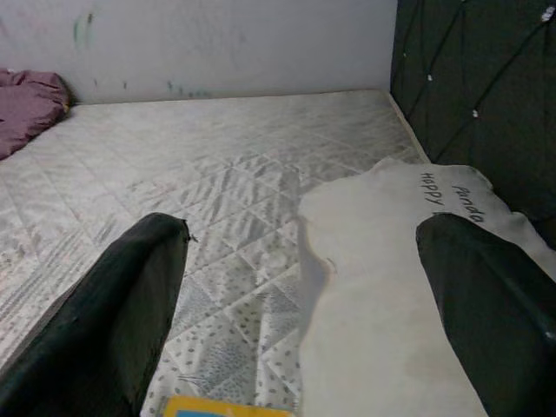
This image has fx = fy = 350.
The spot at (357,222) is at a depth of 45.7 cm.
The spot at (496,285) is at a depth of 7.0 cm.
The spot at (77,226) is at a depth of 75.0 cm.
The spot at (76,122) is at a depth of 125.4 cm.
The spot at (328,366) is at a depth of 33.5 cm.
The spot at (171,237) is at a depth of 8.6 cm.
